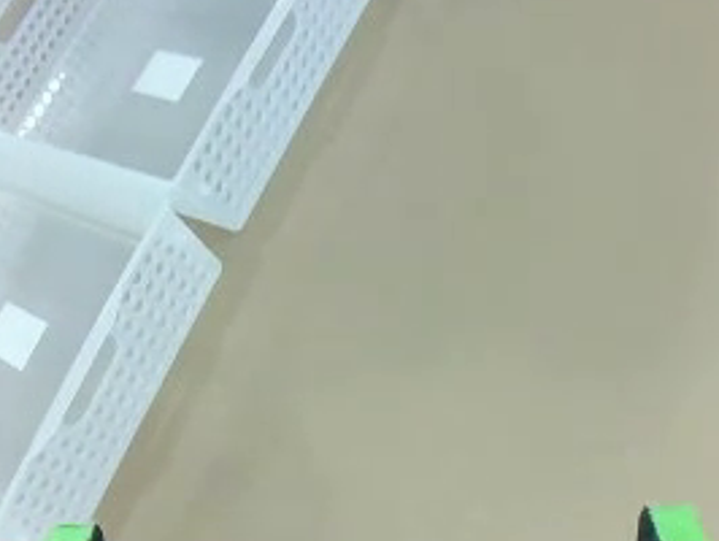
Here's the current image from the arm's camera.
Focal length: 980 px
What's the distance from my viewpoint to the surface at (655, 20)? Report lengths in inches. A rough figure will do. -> Approx. 20 inches.
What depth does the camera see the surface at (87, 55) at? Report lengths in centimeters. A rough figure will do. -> Approx. 72 centimeters.
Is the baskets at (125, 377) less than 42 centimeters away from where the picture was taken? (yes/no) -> No.
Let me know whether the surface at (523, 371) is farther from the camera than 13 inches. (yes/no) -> Yes.
